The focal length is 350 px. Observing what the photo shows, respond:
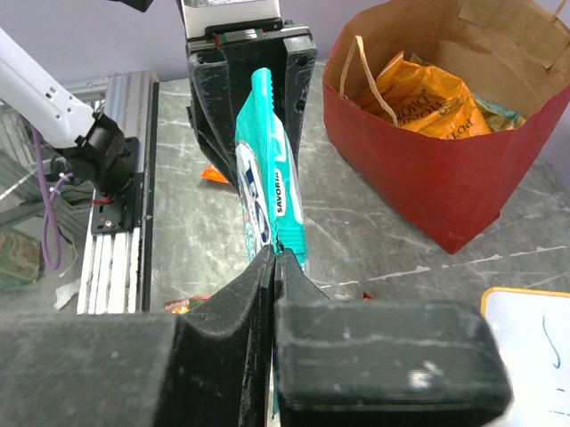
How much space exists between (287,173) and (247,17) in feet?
0.42

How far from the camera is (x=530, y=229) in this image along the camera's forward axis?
56.2 cm

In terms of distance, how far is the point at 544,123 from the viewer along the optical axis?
0.38 meters

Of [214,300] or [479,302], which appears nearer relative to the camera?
[214,300]

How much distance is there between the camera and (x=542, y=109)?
1.151ft

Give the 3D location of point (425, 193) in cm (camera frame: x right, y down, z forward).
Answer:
(17.0, -2.2, 44.4)

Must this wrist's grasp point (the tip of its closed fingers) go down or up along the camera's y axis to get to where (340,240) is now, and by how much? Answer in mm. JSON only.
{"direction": "down", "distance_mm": 31}

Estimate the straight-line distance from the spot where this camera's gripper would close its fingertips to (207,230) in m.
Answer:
0.46

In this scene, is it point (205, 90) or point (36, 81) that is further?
point (36, 81)

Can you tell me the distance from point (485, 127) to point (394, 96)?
5.17 inches

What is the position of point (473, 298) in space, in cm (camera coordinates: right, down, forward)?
(26.8, 12.9, 51.4)

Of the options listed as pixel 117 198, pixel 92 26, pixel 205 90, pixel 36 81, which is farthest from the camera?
pixel 92 26

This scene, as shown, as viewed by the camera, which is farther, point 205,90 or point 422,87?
point 422,87

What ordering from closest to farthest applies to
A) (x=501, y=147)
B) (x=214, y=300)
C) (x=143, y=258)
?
(x=214, y=300) → (x=501, y=147) → (x=143, y=258)

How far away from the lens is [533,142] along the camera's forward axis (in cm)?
39.2

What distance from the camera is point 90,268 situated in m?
0.56

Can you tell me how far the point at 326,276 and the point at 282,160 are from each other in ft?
1.35

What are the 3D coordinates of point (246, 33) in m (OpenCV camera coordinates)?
(-0.028, -0.111, 0.217)

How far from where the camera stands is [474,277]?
0.53 meters

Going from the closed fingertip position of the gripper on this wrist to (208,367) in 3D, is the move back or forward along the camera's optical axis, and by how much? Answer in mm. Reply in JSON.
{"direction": "back", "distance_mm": 117}

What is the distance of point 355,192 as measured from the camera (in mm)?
607

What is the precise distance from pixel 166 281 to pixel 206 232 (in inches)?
3.86

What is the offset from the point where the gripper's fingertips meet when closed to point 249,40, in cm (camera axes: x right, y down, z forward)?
(-2.3, -12.1, 6.4)

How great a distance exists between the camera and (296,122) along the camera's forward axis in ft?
0.92

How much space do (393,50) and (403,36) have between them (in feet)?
0.09

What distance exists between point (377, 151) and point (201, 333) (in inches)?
16.94

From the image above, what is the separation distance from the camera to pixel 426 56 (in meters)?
0.56
